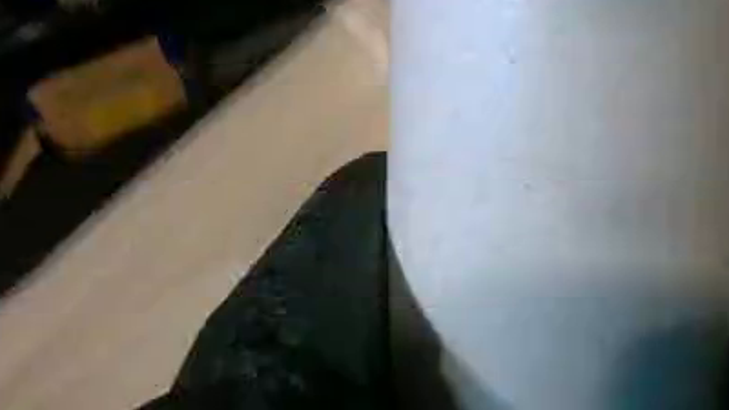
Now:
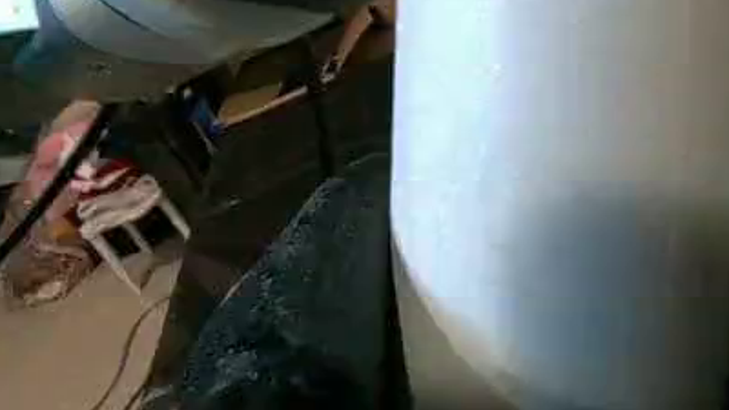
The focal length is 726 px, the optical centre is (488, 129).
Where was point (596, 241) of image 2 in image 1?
moved
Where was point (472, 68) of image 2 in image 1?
moved
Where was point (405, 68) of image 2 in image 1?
moved
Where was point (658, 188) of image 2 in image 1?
moved
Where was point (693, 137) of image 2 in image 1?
moved
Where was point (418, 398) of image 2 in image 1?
moved
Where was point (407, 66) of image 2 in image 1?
moved
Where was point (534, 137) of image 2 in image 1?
moved
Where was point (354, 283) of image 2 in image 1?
on the gripper
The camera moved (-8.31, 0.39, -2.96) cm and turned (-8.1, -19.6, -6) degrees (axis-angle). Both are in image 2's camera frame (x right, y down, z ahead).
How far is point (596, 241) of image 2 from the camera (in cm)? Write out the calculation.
Same point in image 1: it moved, so can't triangulate
Estimated depth ≈ 7.0 cm
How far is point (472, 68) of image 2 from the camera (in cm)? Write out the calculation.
Same point in image 1: it moved, so can't triangulate
Estimated depth ≈ 7.2 cm
